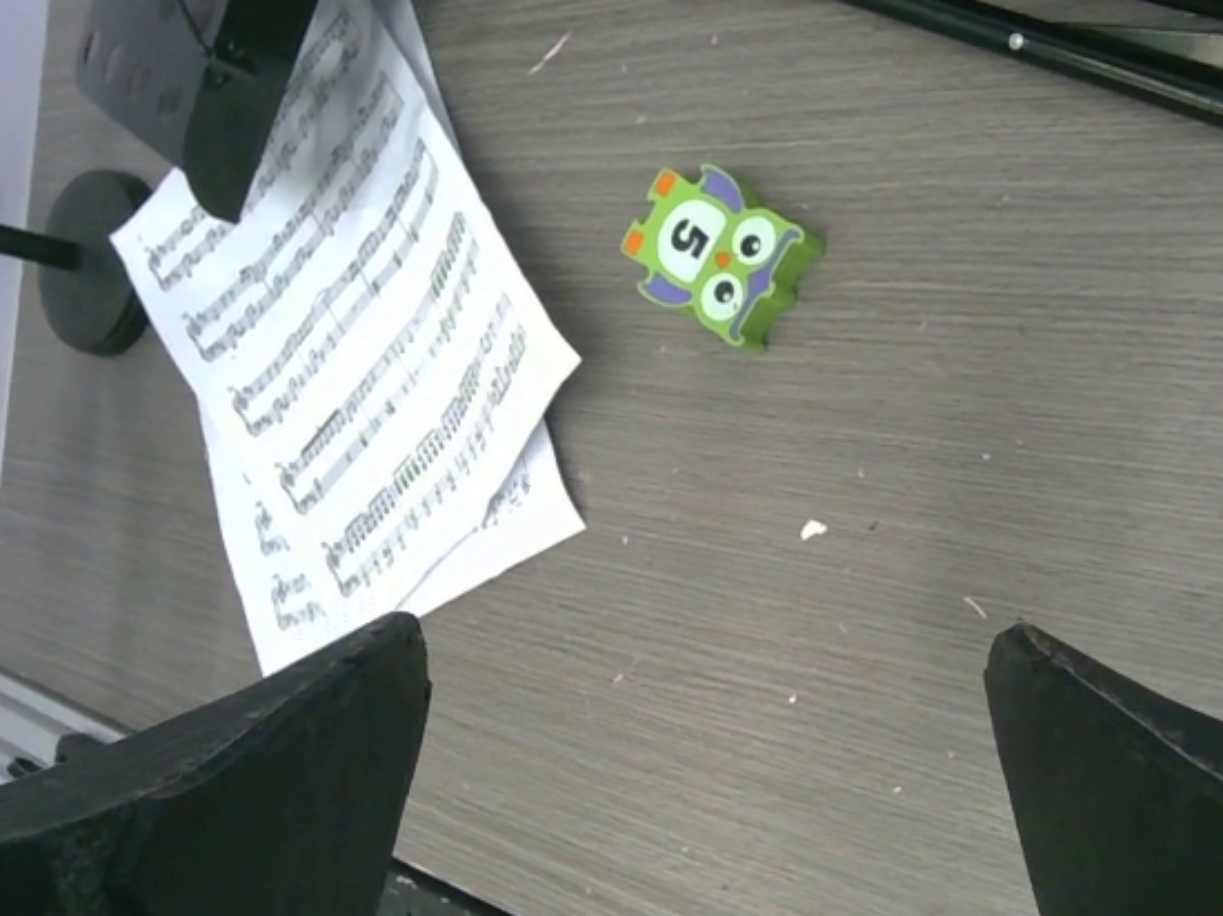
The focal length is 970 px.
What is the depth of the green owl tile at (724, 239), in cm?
34.8
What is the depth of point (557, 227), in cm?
41.1
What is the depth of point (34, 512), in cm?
61.3
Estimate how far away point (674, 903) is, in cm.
37.9
